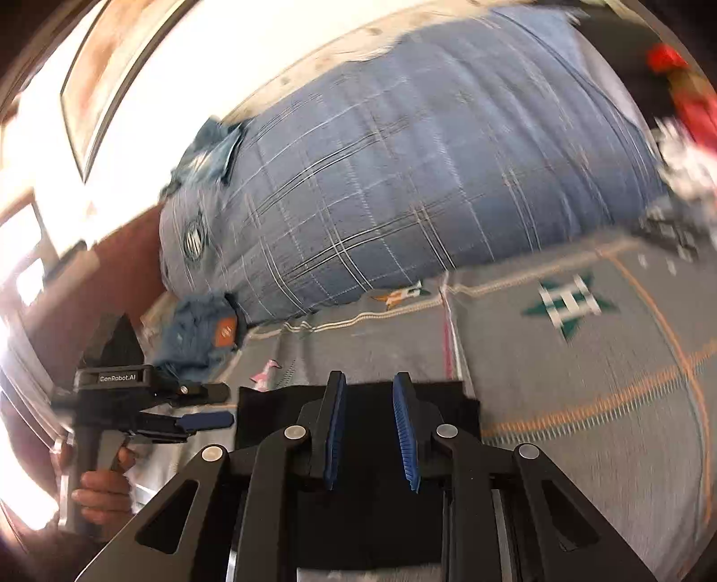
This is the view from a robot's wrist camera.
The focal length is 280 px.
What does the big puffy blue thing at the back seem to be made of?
Stitched denim fabric

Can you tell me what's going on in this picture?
Gripper jaws point at a folded black cloth lying on a gray stitched cover in front of a large blue cushion-like roll, while a hand holds another gripper at the left.

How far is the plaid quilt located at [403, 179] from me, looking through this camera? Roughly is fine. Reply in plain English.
The depth of the plaid quilt located at [403, 179] is 16 inches.

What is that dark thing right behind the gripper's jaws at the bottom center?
A folded black cloth

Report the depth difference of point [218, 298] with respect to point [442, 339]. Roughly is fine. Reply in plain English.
Along the optical axis, point [218, 298] lies beyond point [442, 339] by 12 inches.

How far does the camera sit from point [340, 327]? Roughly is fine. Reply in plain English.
Measured from the camera, point [340, 327] is 16 inches away.

